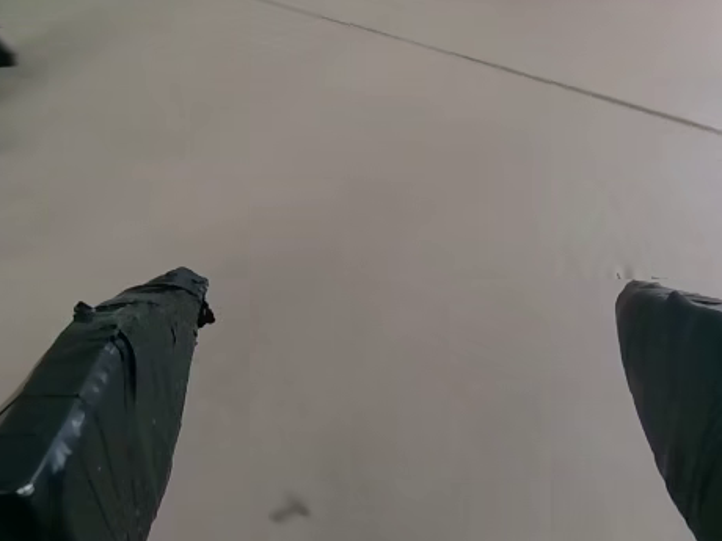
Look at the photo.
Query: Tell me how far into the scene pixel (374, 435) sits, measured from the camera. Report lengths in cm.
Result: The camera is 14.4 cm from pixel (374, 435).
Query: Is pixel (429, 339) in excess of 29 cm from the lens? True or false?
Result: false
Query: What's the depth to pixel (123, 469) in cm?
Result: It's about 7.0 cm away.
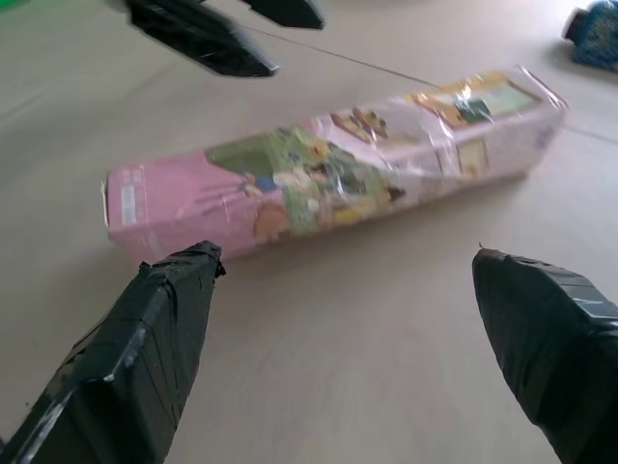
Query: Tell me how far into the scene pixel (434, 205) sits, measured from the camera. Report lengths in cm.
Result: The camera is 25.7 cm from pixel (434, 205).
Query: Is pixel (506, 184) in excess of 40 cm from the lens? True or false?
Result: false
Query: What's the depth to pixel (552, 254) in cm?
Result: It's about 22.4 cm away.
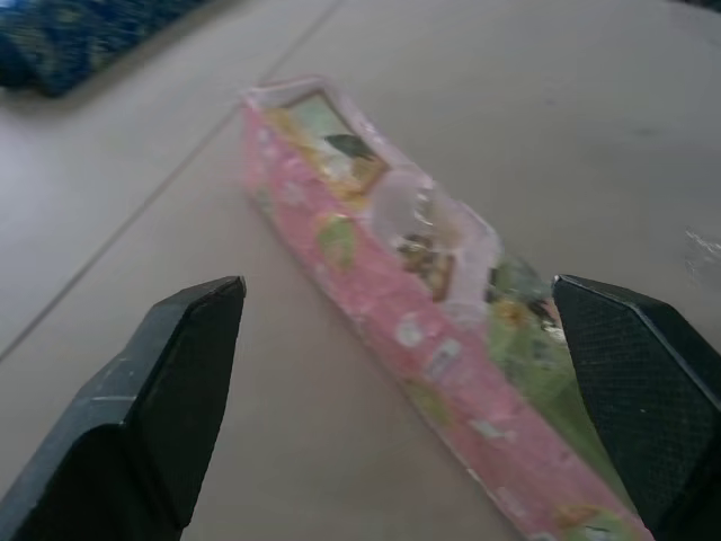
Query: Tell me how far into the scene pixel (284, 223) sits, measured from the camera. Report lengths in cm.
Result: The camera is 21.7 cm from pixel (284, 223).
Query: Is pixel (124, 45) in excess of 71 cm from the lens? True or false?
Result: false
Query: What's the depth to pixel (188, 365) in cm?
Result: It's about 7.0 cm away.
